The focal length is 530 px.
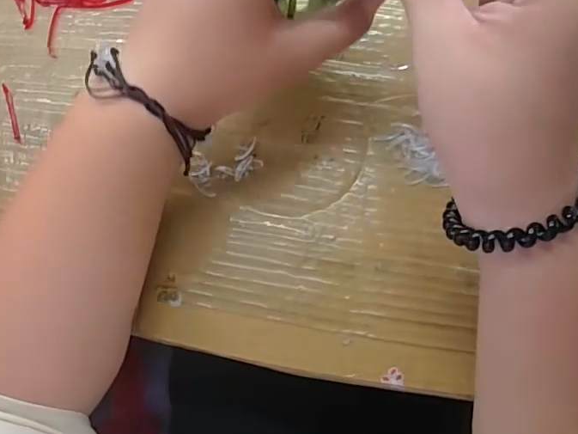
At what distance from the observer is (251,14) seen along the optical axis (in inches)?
7.99

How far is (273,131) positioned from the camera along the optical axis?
309 millimetres

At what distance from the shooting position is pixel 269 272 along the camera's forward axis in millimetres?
295

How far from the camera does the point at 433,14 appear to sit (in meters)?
0.165

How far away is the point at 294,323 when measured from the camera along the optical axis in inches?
11.39

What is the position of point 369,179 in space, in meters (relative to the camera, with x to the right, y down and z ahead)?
(0.046, -0.021, 0.302)

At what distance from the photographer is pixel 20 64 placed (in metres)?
0.338

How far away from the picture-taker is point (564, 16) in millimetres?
135

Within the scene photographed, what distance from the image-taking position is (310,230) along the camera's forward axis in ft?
0.977

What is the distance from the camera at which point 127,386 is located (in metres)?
0.798
